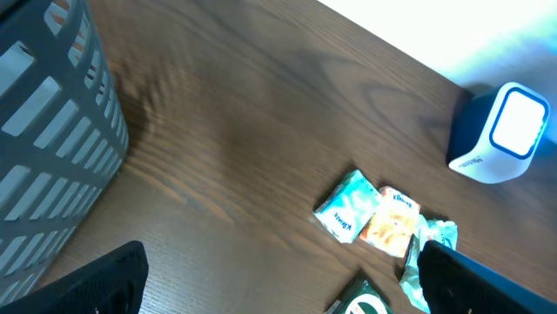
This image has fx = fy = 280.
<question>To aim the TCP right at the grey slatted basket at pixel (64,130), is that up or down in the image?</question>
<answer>up</answer>
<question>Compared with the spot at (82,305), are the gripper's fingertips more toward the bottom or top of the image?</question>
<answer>top</answer>
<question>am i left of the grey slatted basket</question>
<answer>no</answer>
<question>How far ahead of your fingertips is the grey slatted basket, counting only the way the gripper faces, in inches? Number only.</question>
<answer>3.1</answer>
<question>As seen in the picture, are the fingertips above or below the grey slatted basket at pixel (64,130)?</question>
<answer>below</answer>
